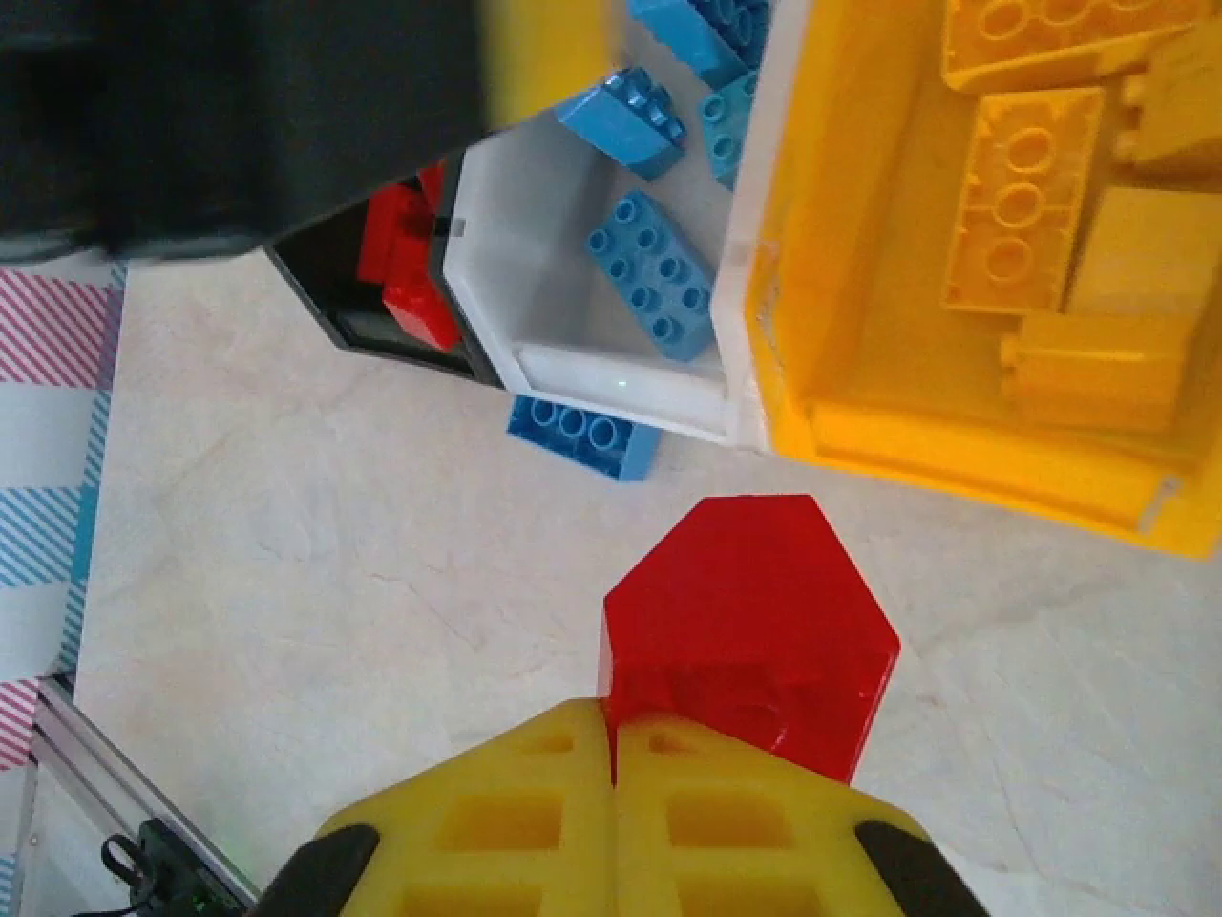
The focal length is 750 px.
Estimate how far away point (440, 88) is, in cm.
11.3
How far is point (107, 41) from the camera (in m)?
0.093
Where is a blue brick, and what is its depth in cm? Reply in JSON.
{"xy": [617, 447], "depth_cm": 30.2}
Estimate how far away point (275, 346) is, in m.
0.468
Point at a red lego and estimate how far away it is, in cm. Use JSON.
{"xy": [749, 629], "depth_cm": 8.5}
